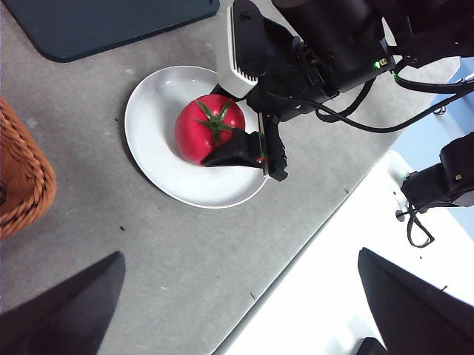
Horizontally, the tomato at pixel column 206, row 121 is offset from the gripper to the left.
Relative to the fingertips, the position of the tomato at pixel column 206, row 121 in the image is higher.
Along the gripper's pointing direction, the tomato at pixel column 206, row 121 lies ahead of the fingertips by 9.7 inches.
